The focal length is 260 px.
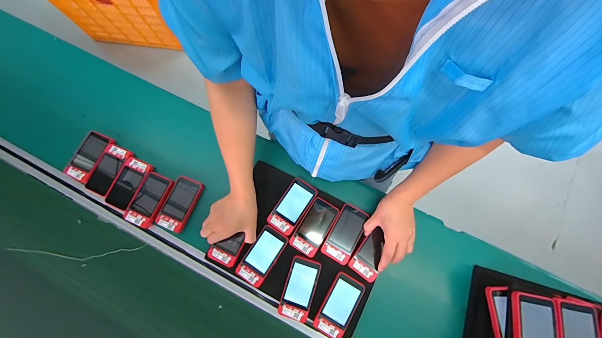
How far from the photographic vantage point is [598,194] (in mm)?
1349

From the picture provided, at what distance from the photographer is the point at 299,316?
52.9 cm

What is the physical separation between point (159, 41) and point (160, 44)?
17 mm

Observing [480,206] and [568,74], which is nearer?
[568,74]

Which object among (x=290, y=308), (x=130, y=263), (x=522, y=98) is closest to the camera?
(x=522, y=98)

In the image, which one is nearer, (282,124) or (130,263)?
(282,124)

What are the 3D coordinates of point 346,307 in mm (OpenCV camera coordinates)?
(93, 282, 534)

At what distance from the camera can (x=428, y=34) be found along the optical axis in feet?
0.49

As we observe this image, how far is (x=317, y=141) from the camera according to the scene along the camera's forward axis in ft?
1.35

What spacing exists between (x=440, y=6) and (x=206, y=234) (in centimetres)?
52.1

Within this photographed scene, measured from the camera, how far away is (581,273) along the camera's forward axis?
48.11 inches

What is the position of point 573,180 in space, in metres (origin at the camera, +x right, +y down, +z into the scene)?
(1.408, 0.061, 1.358)

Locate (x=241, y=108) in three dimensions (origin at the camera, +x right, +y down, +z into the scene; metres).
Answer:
(-0.098, -0.099, 0.433)

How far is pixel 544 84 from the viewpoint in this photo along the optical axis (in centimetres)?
19.1

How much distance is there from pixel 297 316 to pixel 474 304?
359 millimetres

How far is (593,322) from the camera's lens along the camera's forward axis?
1.454 feet

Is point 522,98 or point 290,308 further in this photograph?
point 290,308

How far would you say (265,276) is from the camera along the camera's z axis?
1.807 ft

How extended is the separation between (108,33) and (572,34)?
2.04 meters

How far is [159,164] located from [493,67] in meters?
0.66

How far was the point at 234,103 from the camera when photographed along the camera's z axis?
0.42 meters

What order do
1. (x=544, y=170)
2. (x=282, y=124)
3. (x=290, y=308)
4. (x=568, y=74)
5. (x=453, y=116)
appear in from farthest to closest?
(x=544, y=170) > (x=290, y=308) > (x=282, y=124) > (x=453, y=116) > (x=568, y=74)

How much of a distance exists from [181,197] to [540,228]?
1698 mm
